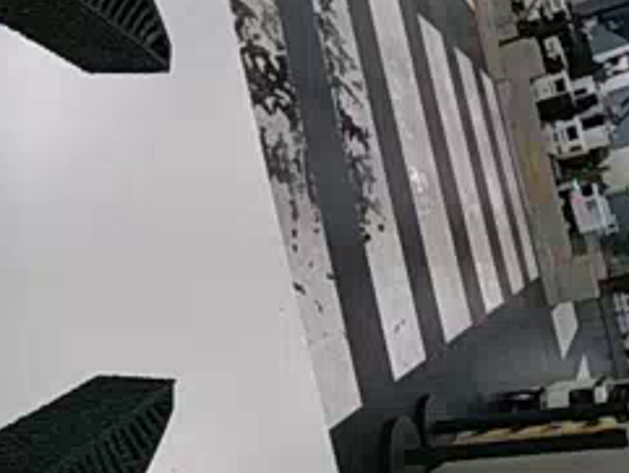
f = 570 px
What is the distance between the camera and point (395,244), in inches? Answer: Roughly 109.5 in from the viewpoint.
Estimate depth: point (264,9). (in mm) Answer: Close to 2193 mm.
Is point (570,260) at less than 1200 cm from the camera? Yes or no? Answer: Yes
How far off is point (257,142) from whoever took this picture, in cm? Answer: Somewhere near 60.0 cm.
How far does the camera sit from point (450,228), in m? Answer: It's about 3.581 m away.
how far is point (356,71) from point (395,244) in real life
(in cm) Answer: It comes to 89.1 cm.
